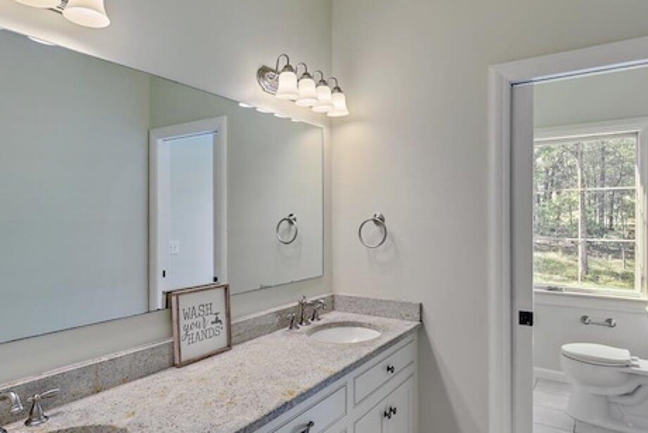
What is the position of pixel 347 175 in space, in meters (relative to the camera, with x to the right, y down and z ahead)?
(0.13, -0.24, 2.48)

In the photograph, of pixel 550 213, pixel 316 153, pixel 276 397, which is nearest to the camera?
pixel 276 397

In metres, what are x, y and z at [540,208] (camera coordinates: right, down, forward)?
(1.78, -0.07, 3.60)

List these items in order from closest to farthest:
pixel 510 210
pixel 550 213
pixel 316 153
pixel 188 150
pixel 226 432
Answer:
pixel 226 432 → pixel 188 150 → pixel 510 210 → pixel 316 153 → pixel 550 213

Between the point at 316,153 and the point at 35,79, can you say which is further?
the point at 316,153

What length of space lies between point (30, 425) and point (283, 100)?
1.68m

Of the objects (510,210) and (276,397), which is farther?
(510,210)

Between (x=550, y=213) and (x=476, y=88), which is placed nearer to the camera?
(x=476, y=88)

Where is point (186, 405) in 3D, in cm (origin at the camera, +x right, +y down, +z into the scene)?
(-40, 55, 121)

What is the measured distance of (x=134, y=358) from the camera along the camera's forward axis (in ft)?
4.55

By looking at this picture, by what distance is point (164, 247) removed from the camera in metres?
1.55

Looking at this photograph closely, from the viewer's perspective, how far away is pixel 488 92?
6.75ft

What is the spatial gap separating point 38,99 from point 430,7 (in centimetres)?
186

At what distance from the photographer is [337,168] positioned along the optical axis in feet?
8.24

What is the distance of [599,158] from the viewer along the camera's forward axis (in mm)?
3352

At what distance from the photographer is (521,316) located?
2030 millimetres

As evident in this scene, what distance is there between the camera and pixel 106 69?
1.36 m

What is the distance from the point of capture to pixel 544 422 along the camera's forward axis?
2863 millimetres

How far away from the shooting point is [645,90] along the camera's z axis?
3080 millimetres

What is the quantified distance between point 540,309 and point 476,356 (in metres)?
1.66

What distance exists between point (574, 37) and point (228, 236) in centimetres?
172

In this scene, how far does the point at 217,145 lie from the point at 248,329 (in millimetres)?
817

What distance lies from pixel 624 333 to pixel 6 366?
3.69 meters
